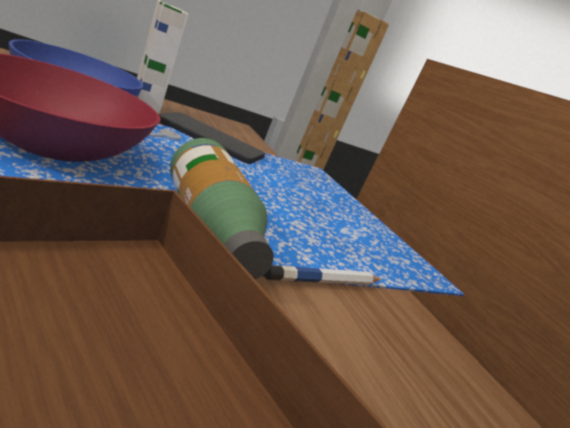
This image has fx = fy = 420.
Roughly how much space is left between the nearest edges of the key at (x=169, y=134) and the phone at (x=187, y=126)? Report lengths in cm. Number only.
2.3
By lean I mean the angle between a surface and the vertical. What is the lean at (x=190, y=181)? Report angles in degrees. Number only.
20
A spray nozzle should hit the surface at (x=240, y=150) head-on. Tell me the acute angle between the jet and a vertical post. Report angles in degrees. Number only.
2
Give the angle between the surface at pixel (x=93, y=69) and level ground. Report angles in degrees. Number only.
65
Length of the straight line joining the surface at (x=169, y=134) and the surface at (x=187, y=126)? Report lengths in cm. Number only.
5.3
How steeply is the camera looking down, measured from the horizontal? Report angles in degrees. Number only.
20
